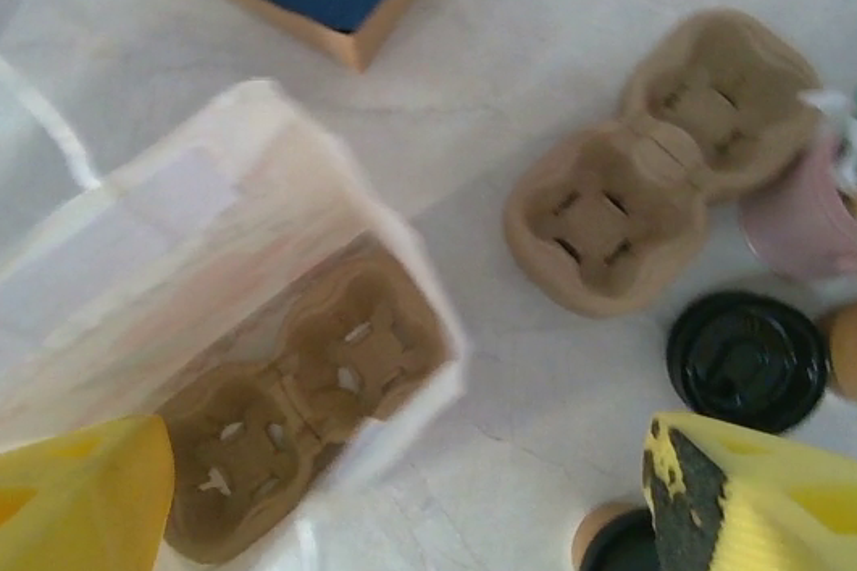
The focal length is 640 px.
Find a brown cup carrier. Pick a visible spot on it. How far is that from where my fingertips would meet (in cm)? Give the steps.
Where the fingertips would meet: pixel (406, 446), depth ≈ 9.3 cm
Brown cup carrier: pixel (606, 216), depth ≈ 42.2 cm
Ahead = object depth - fingertip depth = 42.2 - 9.3 = 32.9 cm
Right of the fingertips ≈ 13.8 cm
Down from the fingertips ≈ -2.9 cm
Straight-line distance = √(ahead² + right² + down²) = √(32.9² + 13.8² + (-2.9)²) = 35.8 cm
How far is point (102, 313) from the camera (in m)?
0.26
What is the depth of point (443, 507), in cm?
42.5
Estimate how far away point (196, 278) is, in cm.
29.3
